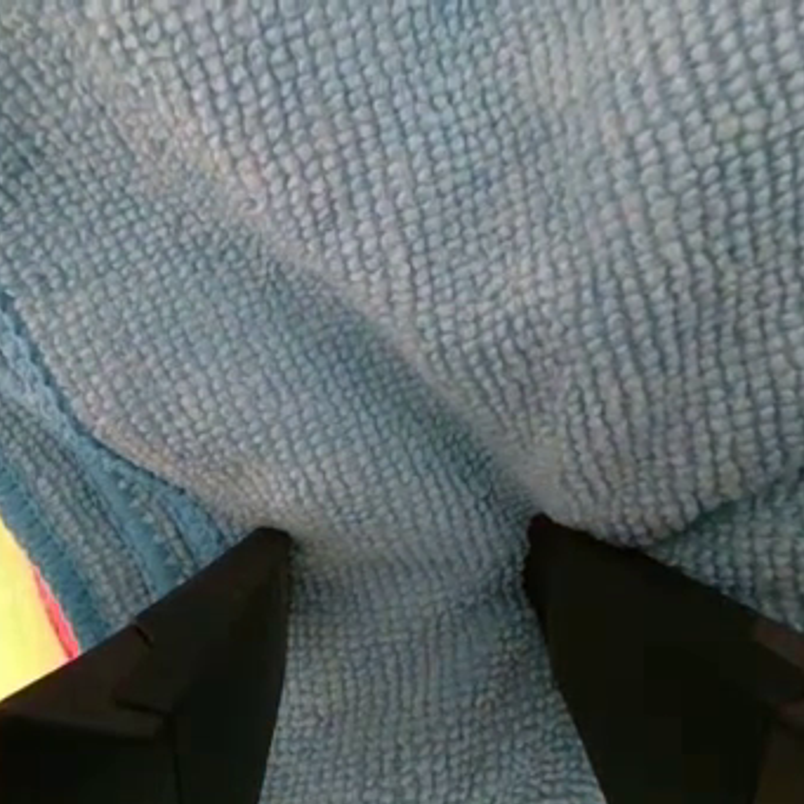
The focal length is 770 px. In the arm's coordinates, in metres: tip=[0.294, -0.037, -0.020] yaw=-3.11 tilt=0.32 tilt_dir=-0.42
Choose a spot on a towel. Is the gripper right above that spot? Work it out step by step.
Towel: pixel (371, 274)
Where the gripper would land: (419, 567)
Error right in the image ≈ -0.002 m
Error up in the image ≈ 0.041 m
Image right, in the arm's axes = (cos(yaw), sin(yaw)) = (cos(-3.11), sin(-3.11)) = (-1.000, -0.032)
Image up, in the arm's axes = (-sin(yaw), cos(yaw)) = (0.032, -1.000)
Move = error right × image right + error up × image up = -0.002 × (-1.000, -0.032) + 0.041 × (0.032, -1.000) = (0.003, -0.041) m
New position = tip + move = (0.294, -0.037) + (0.003, -0.041) = (0.297, -0.078) m
Distance to move = √(0.003² + (-0.041)²) = 0.041 m
Lined up (within 0.02 m)? 0.041 ≥ 0.02, so no
